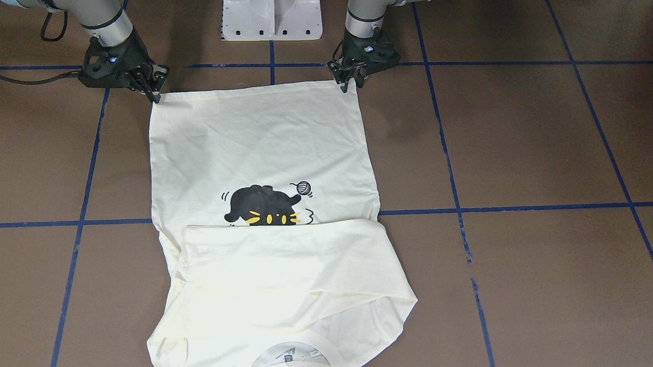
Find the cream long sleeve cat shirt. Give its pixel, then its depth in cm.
(278, 251), 79.9 cm
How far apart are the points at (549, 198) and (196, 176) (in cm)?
78.8
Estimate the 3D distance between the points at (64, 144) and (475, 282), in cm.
93.2
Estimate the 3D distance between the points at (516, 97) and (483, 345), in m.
0.61
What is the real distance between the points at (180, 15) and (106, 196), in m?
0.53
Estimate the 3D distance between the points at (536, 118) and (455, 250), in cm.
42.1
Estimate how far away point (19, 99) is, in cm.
92.5
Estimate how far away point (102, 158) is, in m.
0.87
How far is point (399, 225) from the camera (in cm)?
84.1
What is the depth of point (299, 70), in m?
1.00
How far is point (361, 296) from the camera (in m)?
0.77
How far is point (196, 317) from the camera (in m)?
0.73
